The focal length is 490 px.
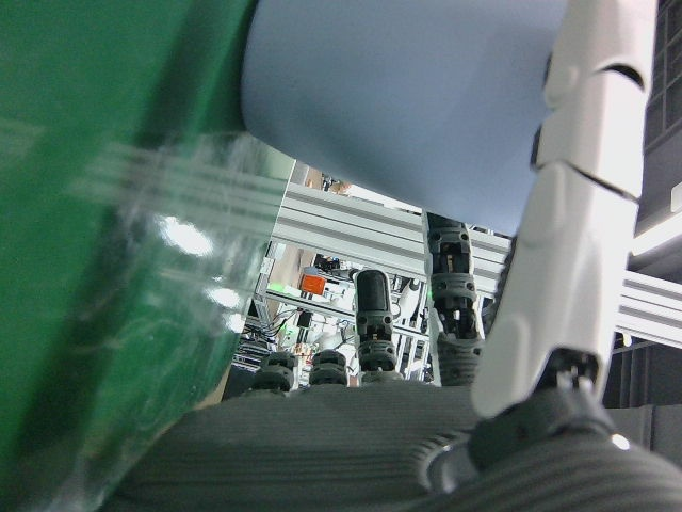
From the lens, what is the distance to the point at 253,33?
0.480 feet

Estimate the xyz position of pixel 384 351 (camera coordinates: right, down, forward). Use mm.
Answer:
(21, 46, 245)

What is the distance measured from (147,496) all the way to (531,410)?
8.9cm

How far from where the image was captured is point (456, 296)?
20.7cm

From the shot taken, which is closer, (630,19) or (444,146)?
(630,19)

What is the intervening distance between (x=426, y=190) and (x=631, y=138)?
66 millimetres

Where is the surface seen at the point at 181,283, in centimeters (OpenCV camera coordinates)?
(-4.6, 0.7, 14.1)

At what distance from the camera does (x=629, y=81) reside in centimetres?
9.6

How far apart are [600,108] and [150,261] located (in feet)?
0.325

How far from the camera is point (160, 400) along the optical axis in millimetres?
157

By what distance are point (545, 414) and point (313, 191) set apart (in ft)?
1.514

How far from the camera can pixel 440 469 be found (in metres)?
0.100

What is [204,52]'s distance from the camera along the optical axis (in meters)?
0.110

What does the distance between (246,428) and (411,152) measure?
88mm

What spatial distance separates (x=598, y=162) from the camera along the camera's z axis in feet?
0.303

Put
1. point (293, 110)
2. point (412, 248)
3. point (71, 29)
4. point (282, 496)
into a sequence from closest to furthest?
point (71, 29), point (282, 496), point (293, 110), point (412, 248)

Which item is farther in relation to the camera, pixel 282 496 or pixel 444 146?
pixel 444 146

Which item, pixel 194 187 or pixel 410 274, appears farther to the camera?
pixel 410 274

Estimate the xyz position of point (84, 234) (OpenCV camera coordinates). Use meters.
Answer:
(-0.042, -0.004, 0.080)

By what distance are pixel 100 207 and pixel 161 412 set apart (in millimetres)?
102

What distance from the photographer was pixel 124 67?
7.8 centimetres

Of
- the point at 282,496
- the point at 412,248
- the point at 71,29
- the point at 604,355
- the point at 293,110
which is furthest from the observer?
the point at 412,248

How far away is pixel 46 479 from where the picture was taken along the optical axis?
0.095 metres
